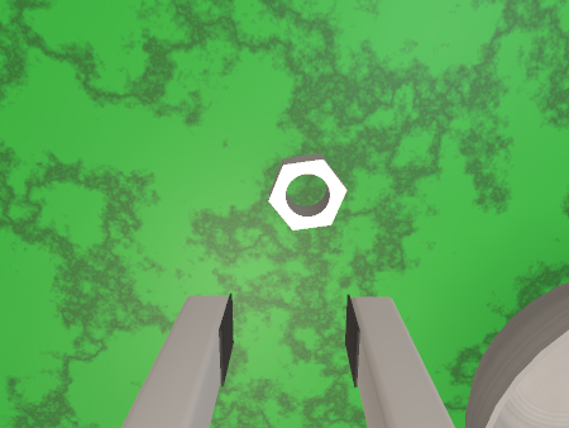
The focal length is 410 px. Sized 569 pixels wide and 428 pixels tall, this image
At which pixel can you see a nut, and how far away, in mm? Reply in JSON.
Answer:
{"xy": [312, 212], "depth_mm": 201}

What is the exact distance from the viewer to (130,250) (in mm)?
219

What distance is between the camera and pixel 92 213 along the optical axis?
213mm

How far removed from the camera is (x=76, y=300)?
8.98 inches

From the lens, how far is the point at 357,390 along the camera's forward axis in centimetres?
24.7

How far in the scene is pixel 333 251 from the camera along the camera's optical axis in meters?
0.219

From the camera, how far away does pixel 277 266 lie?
22.2 centimetres

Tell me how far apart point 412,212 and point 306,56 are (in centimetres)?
9.4

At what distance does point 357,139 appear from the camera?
20.1 centimetres

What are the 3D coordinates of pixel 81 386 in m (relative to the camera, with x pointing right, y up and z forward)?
(-0.118, -0.100, 0.246)

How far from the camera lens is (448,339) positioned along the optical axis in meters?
0.236

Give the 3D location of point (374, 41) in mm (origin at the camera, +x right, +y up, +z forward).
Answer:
(42, 80, 187)
